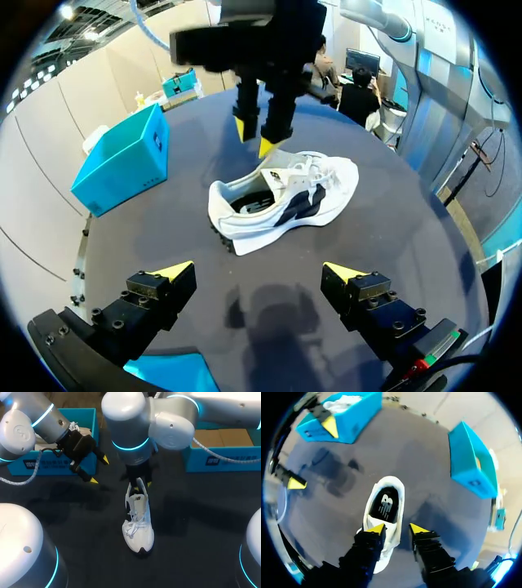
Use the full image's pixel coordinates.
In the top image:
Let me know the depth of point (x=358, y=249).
~0.254 metres
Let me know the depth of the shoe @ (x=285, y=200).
~0.222 metres
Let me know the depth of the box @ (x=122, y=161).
~0.313 metres
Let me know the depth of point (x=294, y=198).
~0.229 metres
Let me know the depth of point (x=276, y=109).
~0.147 metres
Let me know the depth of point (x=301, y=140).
~0.453 metres
